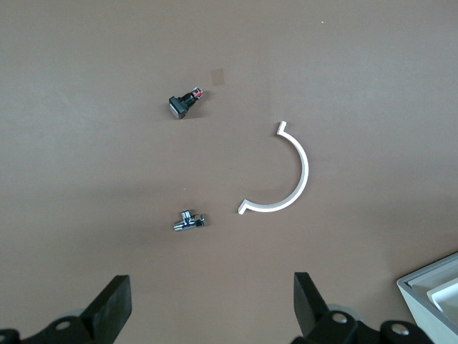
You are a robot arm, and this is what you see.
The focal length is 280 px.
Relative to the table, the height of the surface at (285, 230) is 0.0 centimeters.
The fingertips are 38.4 centimeters off the table.
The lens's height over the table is 53.7 centimeters.
